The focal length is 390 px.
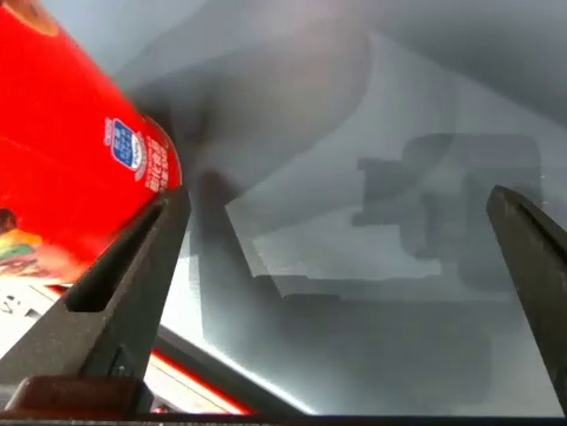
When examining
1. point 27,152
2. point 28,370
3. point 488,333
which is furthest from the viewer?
point 488,333

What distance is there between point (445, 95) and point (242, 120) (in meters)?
0.084

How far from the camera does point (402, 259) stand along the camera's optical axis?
147mm

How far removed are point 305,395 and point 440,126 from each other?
0.120 m

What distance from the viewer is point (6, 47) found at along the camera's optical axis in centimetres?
8.2

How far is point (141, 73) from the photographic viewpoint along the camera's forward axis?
0.173 metres

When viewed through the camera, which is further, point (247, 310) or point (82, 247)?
point (247, 310)

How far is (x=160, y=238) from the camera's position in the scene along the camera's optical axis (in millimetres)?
104

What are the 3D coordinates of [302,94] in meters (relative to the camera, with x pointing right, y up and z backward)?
(0.008, 0.049, -0.160)

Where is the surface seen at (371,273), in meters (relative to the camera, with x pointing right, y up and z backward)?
(0.034, -0.024, -0.149)

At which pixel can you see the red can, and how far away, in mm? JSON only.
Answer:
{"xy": [37, 178], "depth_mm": 92}

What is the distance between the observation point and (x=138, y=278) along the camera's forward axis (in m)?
0.090

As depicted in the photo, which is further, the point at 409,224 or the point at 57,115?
the point at 409,224

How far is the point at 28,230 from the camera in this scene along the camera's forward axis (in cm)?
9.4

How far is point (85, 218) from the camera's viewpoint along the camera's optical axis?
0.109 meters

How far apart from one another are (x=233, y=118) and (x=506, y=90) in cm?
11.2

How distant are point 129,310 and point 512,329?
130 mm

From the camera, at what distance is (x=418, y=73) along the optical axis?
15.9 centimetres
